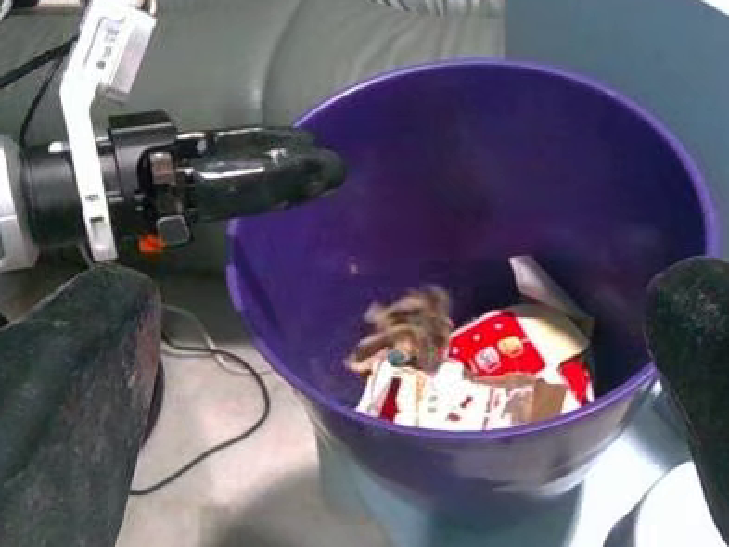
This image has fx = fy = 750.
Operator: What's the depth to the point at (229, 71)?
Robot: 82 centimeters
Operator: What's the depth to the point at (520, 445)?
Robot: 36 centimeters
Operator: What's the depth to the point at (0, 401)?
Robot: 7 centimeters
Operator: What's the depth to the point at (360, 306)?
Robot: 61 centimeters
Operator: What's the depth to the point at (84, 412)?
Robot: 7 centimeters
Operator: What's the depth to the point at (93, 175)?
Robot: 31 centimeters
